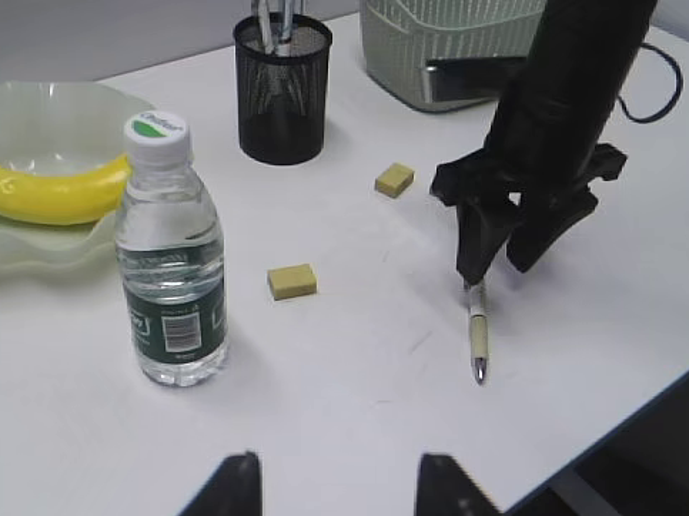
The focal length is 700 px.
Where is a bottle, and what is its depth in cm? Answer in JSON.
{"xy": [167, 231], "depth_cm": 35.8}
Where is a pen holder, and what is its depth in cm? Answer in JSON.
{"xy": [284, 81], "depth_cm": 56.7}
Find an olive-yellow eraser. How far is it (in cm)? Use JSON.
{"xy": [294, 281], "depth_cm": 50.0}
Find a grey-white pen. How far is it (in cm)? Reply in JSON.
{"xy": [474, 291], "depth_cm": 50.7}
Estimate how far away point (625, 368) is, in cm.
47.5
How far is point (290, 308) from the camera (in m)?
0.50
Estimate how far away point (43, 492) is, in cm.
38.6
